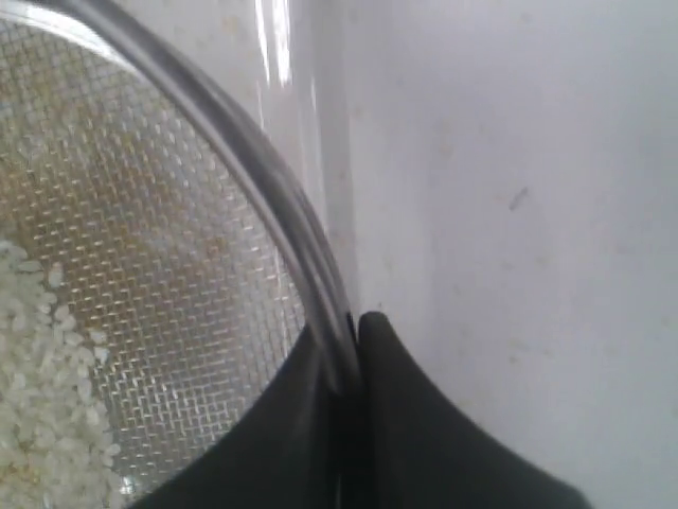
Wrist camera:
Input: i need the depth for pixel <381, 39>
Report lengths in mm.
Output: Pixel <381, 39> sits about 162 mm away.
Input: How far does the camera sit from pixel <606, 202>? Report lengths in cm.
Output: 16.4 cm from the camera.
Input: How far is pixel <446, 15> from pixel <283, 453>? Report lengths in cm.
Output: 13.6 cm or so.
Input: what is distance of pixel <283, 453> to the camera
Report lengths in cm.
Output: 7.0 cm from the camera.
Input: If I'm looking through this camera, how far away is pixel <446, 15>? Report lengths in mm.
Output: I'd estimate 159 mm.
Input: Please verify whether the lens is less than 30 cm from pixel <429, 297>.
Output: yep
